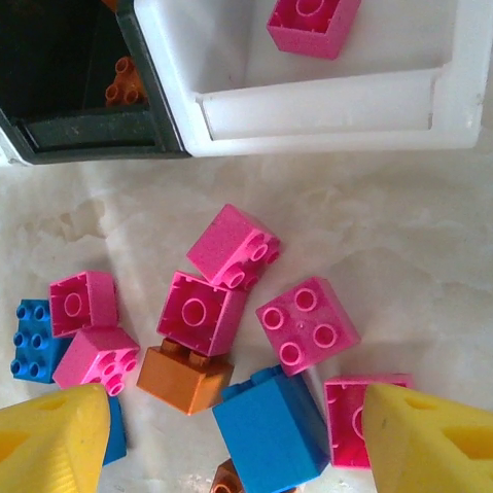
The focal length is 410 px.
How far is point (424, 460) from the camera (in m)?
0.066
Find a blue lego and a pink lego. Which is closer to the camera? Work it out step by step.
Blue lego: pixel (270, 426), depth ≈ 15.6 cm
Pink lego: pixel (313, 23), depth ≈ 18.2 cm
Depths: 15.6 < 18.2
Answer: blue lego
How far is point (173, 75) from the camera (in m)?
0.167
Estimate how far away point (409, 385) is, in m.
0.155
